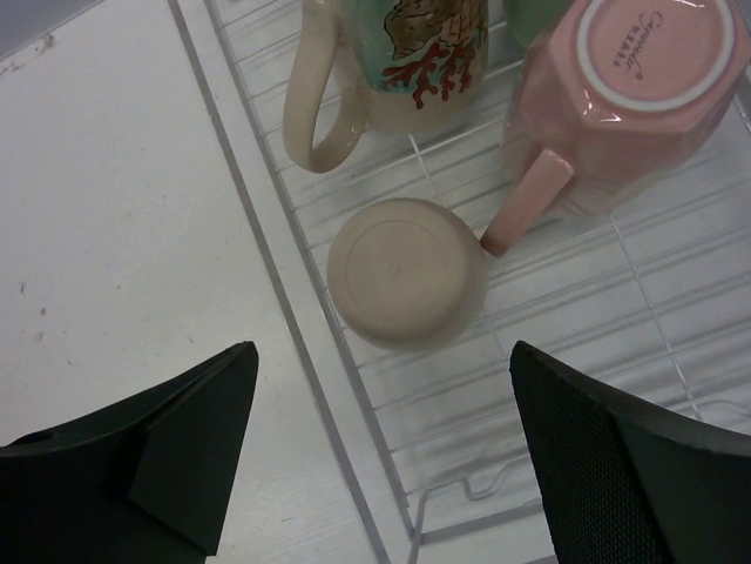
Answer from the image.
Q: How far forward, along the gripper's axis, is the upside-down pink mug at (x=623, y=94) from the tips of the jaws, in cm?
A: Around 6.4 cm to go.
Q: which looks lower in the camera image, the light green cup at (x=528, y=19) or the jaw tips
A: The jaw tips are lower in the camera image.
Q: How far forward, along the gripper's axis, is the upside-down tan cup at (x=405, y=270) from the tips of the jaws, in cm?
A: Around 3.0 cm to go.
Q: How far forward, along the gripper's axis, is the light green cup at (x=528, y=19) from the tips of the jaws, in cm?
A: Around 18.3 cm to go.
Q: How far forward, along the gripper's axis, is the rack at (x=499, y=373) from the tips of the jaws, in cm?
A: Around 7.2 cm to go.
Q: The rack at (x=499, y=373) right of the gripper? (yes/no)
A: yes
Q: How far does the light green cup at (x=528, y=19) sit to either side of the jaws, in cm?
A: Estimate: 7.7 cm right.
